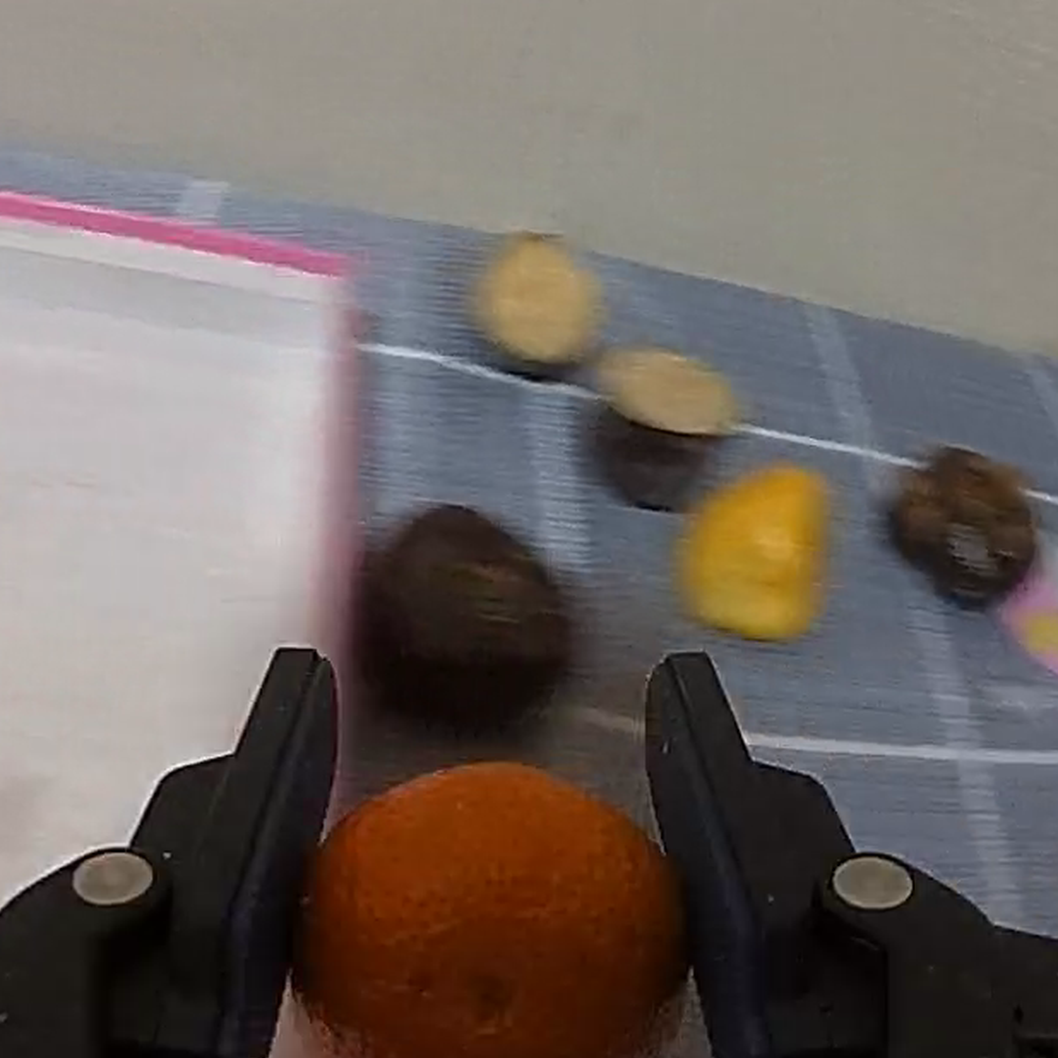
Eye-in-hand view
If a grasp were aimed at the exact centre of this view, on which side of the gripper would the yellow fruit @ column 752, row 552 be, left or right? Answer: Right.
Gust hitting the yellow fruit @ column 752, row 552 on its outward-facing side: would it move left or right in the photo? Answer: Left.
